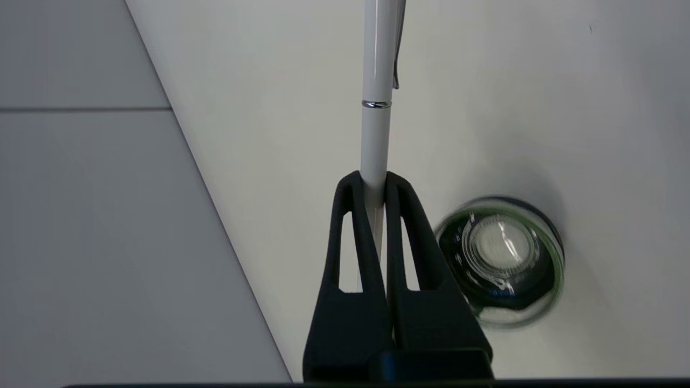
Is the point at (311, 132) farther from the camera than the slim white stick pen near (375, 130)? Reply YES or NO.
YES.
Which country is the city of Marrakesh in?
Morocco
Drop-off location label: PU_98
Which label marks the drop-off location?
The drop-off location is labelled PU_98.
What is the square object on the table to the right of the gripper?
It's round, not square.
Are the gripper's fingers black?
Yes, the gripper's fingers are black.
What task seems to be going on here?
Picking up or placing a pen.
